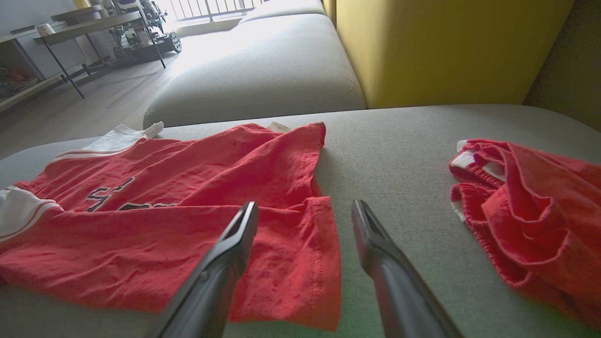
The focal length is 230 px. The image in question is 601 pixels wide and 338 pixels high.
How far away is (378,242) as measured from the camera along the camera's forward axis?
8.2 centimetres

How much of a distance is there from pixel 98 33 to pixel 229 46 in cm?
259.7

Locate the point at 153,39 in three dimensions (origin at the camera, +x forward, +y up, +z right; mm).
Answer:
(2365, 1565, -1549)

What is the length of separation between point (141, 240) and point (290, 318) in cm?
14.2

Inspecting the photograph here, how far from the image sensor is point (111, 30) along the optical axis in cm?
236.1

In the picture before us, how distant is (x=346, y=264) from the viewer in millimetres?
176

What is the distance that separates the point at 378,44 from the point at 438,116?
0.23 meters

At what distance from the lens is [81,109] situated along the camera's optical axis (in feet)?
5.37

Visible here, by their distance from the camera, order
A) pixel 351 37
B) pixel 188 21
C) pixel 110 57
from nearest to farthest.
pixel 351 37 → pixel 110 57 → pixel 188 21

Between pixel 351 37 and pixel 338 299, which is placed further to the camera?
pixel 351 37

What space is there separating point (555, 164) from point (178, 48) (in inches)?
128.01

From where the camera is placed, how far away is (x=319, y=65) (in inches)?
23.69

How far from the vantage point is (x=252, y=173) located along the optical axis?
0.23 m

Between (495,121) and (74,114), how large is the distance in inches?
90.57

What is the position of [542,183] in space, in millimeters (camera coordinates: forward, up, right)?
(137, 3, 149)

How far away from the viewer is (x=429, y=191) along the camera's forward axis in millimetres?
218

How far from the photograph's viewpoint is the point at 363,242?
0.09 meters

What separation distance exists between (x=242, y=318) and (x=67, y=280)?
0.469ft

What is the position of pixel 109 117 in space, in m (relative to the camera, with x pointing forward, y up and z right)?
(1.466, 0.458, -1.245)

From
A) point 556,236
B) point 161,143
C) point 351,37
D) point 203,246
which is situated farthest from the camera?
point 351,37

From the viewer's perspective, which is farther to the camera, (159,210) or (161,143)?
(161,143)

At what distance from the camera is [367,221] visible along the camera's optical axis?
0.303ft

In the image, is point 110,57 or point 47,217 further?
point 110,57
